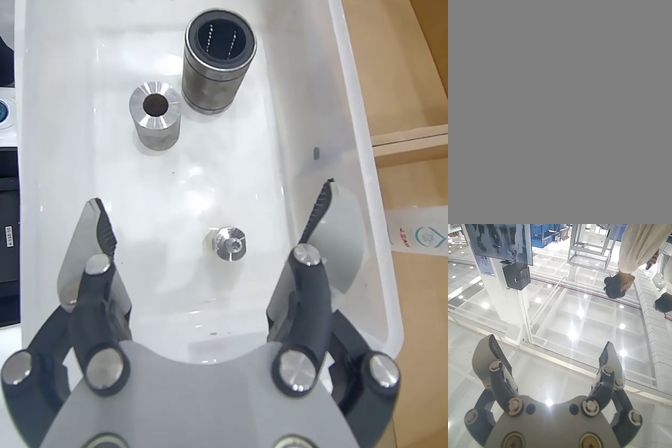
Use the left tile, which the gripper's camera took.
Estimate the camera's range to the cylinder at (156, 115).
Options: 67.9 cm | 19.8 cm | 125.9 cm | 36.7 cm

19.8 cm

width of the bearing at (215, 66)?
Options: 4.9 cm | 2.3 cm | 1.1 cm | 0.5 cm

4.9 cm

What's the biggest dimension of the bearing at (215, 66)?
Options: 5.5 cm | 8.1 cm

8.1 cm

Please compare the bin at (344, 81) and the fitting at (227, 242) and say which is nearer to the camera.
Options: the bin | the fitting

the bin

